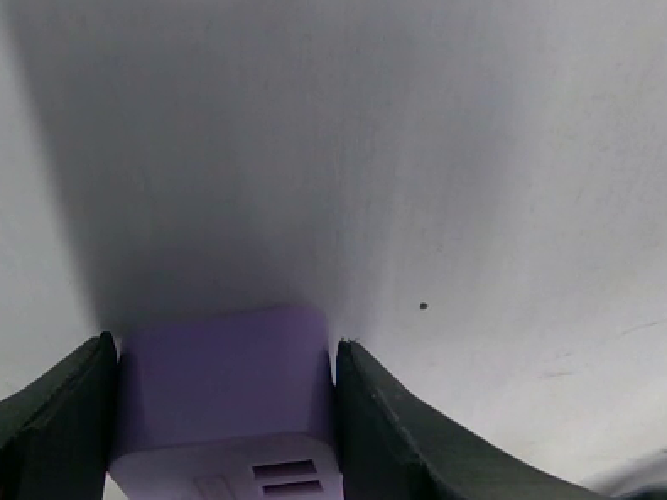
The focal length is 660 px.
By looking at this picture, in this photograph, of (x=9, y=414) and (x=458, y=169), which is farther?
(x=458, y=169)

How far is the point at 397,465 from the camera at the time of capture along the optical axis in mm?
85

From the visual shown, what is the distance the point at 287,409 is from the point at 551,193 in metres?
0.065

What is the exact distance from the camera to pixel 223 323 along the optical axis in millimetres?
141

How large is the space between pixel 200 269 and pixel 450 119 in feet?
0.187

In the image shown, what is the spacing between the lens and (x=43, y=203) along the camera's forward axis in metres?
0.118

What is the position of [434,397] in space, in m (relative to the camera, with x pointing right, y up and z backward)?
(0.027, -0.040, -0.180)

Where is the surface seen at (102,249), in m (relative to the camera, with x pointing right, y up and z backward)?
(-0.046, 0.000, -0.128)

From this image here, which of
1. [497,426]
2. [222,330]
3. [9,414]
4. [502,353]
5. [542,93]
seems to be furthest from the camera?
[497,426]

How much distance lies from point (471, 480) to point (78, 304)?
9.5cm

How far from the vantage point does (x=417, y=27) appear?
0.342 feet

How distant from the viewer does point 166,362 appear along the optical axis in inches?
5.29

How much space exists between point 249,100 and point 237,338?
0.172 feet

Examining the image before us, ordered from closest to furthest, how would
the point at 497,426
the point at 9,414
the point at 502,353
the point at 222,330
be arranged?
1. the point at 9,414
2. the point at 222,330
3. the point at 502,353
4. the point at 497,426

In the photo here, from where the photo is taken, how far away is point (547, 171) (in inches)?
5.05

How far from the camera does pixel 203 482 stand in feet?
0.442

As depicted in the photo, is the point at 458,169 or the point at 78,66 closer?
the point at 78,66

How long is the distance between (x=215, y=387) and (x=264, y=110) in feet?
0.183

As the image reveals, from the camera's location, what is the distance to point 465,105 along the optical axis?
0.115 metres

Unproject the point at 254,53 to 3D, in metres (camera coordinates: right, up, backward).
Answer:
(-0.012, 0.030, -0.103)

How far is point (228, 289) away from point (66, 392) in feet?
0.150

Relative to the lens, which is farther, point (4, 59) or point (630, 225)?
point (630, 225)

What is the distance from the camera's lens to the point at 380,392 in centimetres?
11.0
